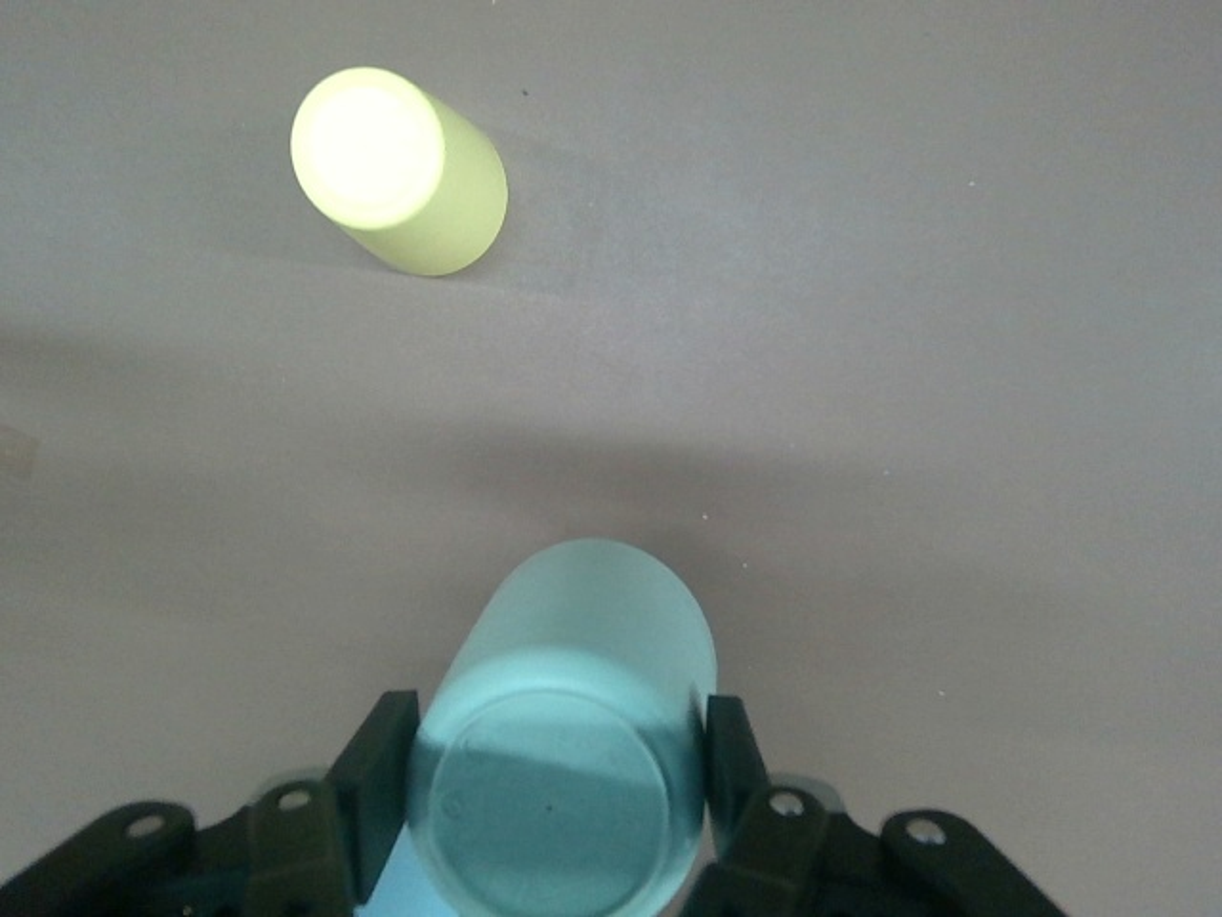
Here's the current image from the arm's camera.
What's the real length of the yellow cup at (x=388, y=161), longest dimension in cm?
9.6

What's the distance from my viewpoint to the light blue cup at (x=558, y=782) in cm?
13.1

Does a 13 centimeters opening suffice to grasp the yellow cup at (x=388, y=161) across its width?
Yes.

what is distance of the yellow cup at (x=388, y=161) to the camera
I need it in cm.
26.2

